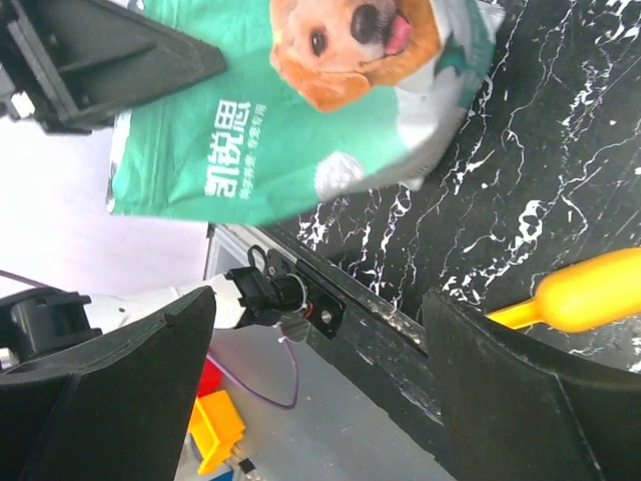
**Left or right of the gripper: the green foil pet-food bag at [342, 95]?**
Right

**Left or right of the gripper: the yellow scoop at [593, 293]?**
Right

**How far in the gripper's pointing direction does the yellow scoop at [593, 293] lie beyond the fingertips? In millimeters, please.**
Roughly 109 millimeters

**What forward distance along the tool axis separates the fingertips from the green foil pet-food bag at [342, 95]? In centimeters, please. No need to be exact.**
Roughly 15 centimeters

